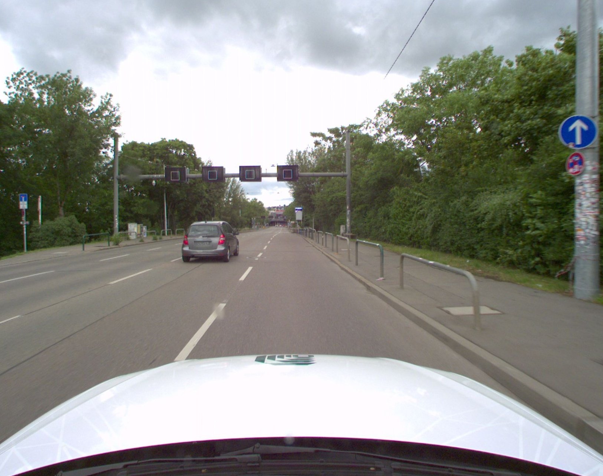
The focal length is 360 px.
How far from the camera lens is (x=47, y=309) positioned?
6266 mm

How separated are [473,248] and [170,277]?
1015cm

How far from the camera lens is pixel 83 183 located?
102 feet

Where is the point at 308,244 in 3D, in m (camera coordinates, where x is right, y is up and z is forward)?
(0.44, -0.39, 25.88)

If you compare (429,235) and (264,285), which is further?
(429,235)

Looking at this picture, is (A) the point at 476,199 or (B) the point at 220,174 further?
(B) the point at 220,174

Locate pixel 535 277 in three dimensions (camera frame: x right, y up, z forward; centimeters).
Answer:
(544, -89, 891)

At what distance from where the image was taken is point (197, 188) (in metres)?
44.5

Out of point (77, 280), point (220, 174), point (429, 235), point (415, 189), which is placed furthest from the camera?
point (220, 174)

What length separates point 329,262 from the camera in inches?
551

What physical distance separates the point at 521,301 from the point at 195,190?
42006 millimetres

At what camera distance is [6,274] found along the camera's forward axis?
1086 cm

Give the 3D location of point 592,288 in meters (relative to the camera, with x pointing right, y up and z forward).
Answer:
(5.73, -0.96, 7.61)

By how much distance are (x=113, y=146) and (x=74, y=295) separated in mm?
25336

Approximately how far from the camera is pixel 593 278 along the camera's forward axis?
7.93 metres

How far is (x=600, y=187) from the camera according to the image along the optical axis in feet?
26.2

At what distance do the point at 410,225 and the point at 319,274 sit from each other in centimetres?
987

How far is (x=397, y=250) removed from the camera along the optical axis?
57.0 ft

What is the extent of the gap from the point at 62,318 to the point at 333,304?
466cm

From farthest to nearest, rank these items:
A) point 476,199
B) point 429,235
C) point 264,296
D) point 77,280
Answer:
point 429,235 → point 476,199 → point 77,280 → point 264,296

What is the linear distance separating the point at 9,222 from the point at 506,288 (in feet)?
141

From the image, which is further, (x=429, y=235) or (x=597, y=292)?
(x=429, y=235)

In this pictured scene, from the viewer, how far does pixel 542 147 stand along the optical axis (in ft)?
28.3
